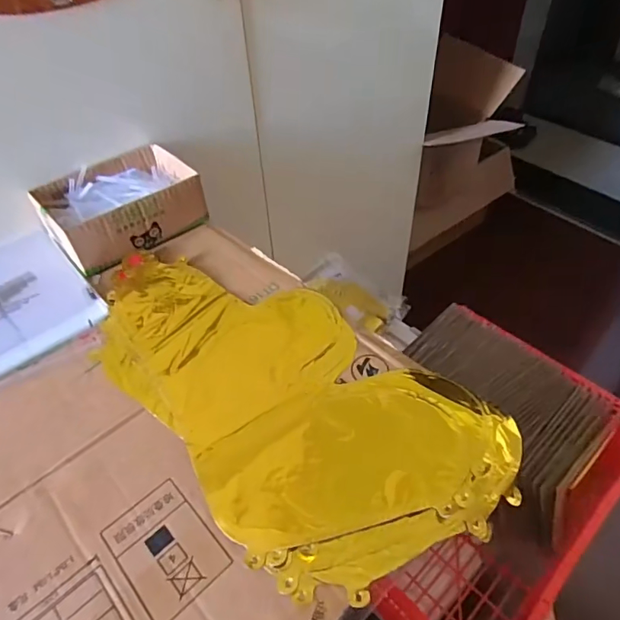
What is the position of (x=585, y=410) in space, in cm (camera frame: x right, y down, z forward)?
(40.3, 14.7, 69.7)

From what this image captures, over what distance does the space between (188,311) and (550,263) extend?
1.673 meters

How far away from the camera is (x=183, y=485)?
397mm

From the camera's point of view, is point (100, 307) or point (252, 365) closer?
point (252, 365)

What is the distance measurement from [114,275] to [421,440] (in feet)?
1.334

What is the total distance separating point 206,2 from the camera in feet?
2.070

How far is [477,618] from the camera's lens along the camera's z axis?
647 millimetres

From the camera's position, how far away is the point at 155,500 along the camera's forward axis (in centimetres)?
39.1

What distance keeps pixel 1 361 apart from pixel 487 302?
1.847 meters

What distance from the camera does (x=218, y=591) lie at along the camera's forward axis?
1.138ft

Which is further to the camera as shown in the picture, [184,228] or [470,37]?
[470,37]

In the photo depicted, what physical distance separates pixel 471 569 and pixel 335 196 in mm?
872

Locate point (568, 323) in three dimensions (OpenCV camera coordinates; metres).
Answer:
(0.986, 0.051, 1.815)

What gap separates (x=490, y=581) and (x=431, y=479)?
0.401m

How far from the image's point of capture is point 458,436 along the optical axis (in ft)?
1.372

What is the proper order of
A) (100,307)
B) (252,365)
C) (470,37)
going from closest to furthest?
(252,365) → (100,307) → (470,37)

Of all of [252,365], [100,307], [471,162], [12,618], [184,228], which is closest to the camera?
[12,618]

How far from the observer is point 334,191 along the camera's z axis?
1.215 metres

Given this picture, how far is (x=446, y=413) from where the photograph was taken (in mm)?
434

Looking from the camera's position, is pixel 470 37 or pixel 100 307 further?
pixel 470 37

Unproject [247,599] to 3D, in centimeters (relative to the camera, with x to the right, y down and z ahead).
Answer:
(-4.5, 20.8, 34.3)

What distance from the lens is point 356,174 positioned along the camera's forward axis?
1.189m

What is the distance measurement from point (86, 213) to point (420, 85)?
0.805 m
